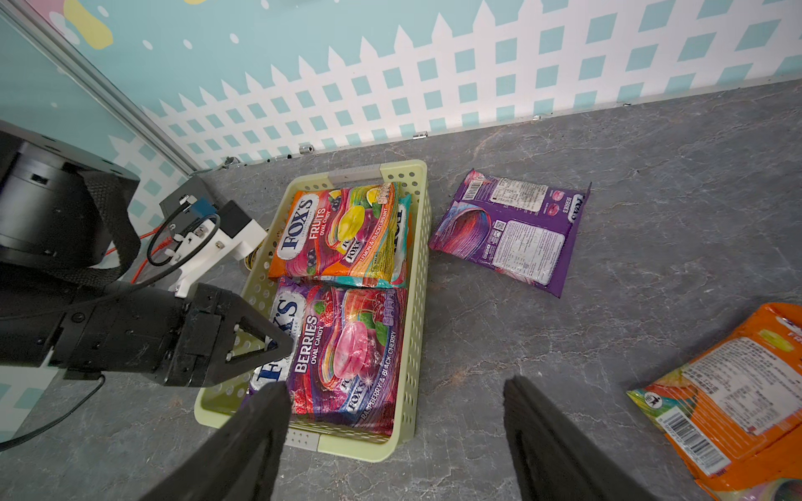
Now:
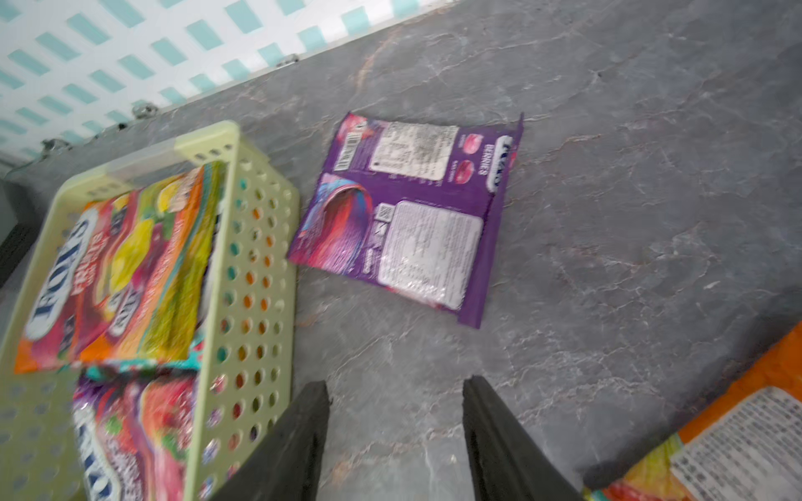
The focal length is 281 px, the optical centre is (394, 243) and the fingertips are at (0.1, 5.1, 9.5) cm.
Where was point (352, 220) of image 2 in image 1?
[477, 227]
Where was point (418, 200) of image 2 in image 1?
[522, 221]
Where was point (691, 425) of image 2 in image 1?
[695, 357]
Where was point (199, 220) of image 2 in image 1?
[392, 211]
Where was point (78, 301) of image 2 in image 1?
[315, 242]
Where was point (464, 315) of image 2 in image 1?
[551, 289]
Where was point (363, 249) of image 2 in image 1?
[483, 244]
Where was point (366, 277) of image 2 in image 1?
[484, 261]
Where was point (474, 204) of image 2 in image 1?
[559, 227]
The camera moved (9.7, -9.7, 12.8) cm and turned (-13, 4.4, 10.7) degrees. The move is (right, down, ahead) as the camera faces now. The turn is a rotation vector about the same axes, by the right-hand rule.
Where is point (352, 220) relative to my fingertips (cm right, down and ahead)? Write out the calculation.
Match in image 1: (477, 227)
Lens distortion: small
Without the rotation = (477, 227) rotated by (13, -4.4, -10.7) degrees = (447, 149)
Shift in x = 447 − 352 = 95 px
Pixels from centre = 447 − 394 = 53 px
Depth = (focal length × move right − pixels from centre × move ahead) ÷ shift = (281 × 9.7 − 53 × 12.8) ÷ 95 = (2725.7 − 678.4) ÷ 95 = 2047.3 ÷ 95 = 21.6 cm
Right of the camera ≈ -3.2 cm
Down from the camera ≈ -1.6 cm
Offset = (right, down, depth) − fingertips = (-3.2, -1.6, 21.6) − (0.1, 5.1, 9.5) = (-3.3, -6.7, 12.1) cm
Would the fingertips close on that exact spot? no
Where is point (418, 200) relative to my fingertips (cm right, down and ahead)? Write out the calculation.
Match in image 1: (522, 221)
Lens distortion: small
Without the rotation = (522, 221) rotated by (13, -4.4, -10.7) degrees = (490, 134)
Shift in x = 490 − 418 = 72 px
Pixels from centre = 490 − 394 = 96 px
Depth = (focal length × move right − pixels from centre × move ahead) ÷ shift = (281 × 9.7 − 96 × 12.8) ÷ 72 = (2725.7 − 1228.8) ÷ 72 = 1496.9 ÷ 72 = 20.8 cm
Right of the camera ≈ 1.8 cm
Down from the camera ≈ -3.0 cm
Offset = (right, down, depth) − fingertips = (1.8, -3.0, 20.8) − (0.1, 5.1, 9.5) = (1.7, -8.1, 11.3) cm
Would the fingertips close on that exact spot? no
